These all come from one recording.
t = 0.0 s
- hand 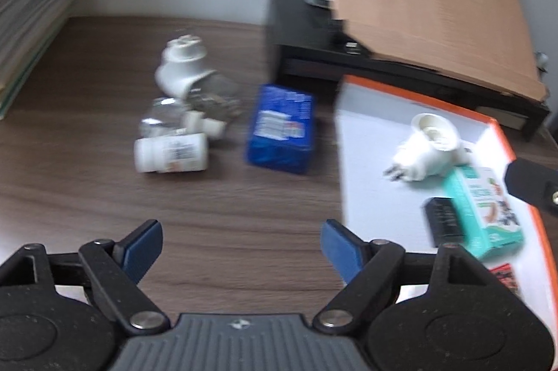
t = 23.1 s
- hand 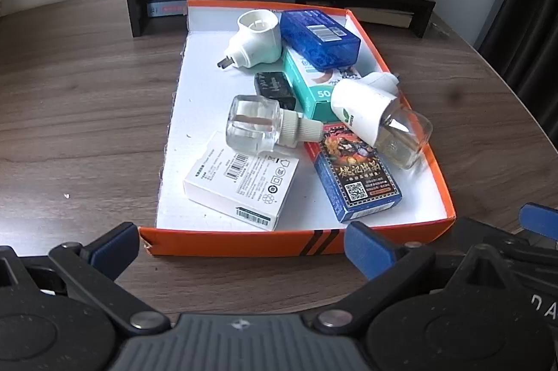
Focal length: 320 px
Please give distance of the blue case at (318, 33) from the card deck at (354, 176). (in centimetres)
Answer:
around 16.2 centimetres
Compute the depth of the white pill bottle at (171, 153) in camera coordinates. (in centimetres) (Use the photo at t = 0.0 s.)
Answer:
around 26.5 centimetres
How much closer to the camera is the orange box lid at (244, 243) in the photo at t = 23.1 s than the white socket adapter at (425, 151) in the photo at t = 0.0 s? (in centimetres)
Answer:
7.1 centimetres
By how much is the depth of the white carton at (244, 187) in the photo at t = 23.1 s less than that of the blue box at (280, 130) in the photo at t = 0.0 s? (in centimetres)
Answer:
5.7 centimetres
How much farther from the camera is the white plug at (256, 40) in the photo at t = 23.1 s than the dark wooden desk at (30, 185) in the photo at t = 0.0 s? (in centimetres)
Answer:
8.5 centimetres
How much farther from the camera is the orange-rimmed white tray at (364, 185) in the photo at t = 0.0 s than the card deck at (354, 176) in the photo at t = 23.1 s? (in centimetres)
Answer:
4.2 centimetres
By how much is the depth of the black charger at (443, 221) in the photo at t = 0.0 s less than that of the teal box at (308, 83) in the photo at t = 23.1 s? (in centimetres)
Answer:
6.4 centimetres
